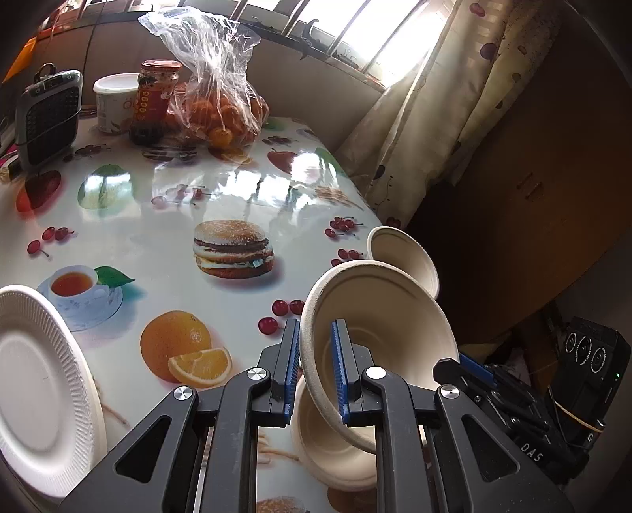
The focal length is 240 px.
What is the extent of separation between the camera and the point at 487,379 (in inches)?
5.60

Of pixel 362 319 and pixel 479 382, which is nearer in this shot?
pixel 479 382

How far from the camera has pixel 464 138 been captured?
2.296ft

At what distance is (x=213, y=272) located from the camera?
9.17 inches

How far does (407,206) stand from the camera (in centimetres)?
60.0

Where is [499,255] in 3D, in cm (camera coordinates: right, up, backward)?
(71.5, 3.6, -74.1)

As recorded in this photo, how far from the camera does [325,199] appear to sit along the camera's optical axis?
1.347 feet

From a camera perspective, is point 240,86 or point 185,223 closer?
point 185,223

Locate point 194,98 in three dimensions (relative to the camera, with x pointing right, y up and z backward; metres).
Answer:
(-0.200, 0.277, -0.298)

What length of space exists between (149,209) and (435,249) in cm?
100.8

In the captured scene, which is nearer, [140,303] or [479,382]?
[479,382]

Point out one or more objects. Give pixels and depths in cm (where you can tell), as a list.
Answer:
- small grey heater [47, 115]
- white tub [115, 103]
- red-lidded jar [156, 99]: 23.2 cm
- curtain [435, 118]: 45.9 cm
- table [158, 245]: 21.5 cm

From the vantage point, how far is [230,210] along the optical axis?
294 mm

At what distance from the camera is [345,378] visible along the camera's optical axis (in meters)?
0.078

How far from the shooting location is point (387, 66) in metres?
0.558

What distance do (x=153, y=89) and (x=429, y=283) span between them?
0.497 metres

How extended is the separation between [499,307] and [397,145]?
73.5 cm

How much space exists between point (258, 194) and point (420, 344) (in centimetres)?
28.6
